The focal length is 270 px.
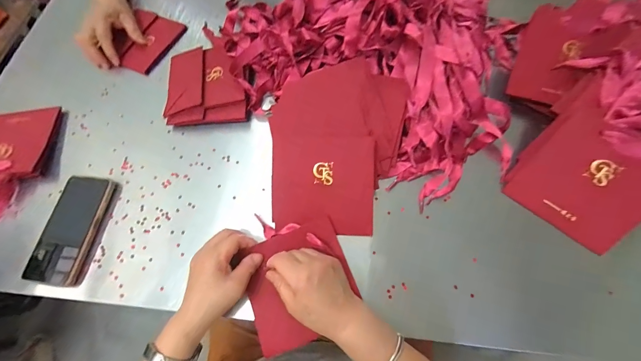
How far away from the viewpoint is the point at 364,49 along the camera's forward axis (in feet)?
1.364

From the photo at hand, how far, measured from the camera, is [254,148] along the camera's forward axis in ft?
1.507

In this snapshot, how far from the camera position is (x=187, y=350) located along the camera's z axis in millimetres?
307

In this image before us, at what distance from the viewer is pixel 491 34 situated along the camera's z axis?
0.478m

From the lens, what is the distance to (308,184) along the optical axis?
386mm

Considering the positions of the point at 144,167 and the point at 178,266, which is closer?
the point at 178,266

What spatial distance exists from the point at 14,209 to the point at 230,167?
361mm

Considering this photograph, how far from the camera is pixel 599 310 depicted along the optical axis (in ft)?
1.503

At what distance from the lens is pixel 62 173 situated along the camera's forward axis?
46.7 cm

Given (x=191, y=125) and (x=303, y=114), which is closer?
(x=303, y=114)

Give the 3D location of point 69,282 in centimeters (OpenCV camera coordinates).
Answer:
(-35.5, 14.4, 38.2)

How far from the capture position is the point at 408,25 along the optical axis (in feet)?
1.332

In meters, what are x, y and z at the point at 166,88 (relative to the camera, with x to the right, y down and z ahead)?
(-0.287, -0.172, 0.506)

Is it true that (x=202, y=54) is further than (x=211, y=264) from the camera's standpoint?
Yes

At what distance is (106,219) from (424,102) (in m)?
0.516

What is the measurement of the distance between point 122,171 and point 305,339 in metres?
0.396

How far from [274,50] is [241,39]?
2.64 inches

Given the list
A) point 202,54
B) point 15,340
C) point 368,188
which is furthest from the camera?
point 15,340

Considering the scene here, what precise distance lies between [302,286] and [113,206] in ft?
1.129

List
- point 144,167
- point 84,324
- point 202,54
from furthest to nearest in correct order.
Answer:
1. point 84,324
2. point 202,54
3. point 144,167

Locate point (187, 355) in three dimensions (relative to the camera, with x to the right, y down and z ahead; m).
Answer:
(-0.151, 0.198, 0.307)

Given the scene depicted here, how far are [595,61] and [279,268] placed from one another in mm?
523

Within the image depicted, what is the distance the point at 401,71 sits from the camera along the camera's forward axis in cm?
41.7
